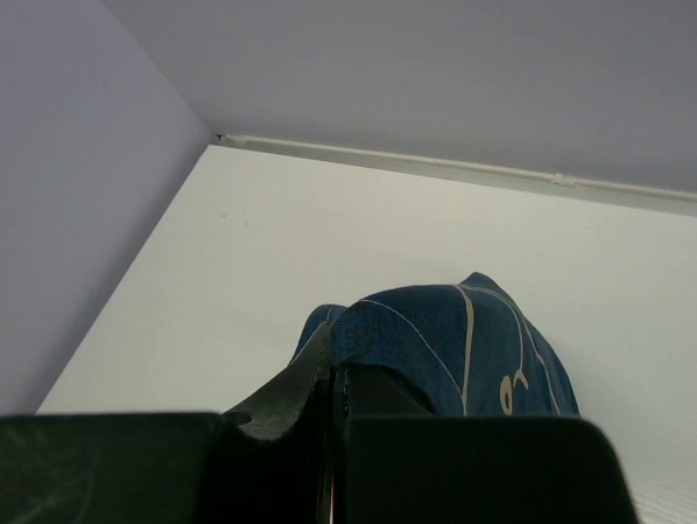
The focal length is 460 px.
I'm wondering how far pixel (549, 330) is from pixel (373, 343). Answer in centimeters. I'd say 42.6 cm.
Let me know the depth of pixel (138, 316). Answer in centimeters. Looks like 71.4 cm.
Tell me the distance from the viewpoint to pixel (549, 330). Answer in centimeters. Roughly 48.7 cm.
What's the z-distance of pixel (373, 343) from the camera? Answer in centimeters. About 11.9 cm.
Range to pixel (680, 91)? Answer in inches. Maybe 16.4 in.
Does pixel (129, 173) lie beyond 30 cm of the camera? yep
